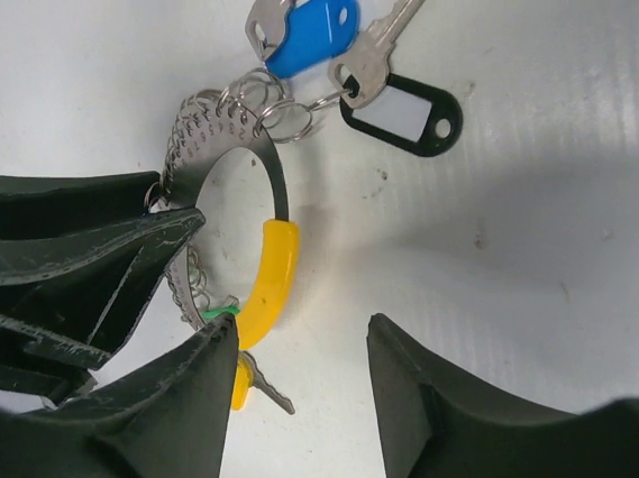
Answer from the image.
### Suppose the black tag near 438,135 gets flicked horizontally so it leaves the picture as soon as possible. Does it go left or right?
Right.

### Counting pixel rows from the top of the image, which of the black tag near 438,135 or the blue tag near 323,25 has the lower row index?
The blue tag.

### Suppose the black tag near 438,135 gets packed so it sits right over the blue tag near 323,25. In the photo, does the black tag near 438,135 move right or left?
Left.

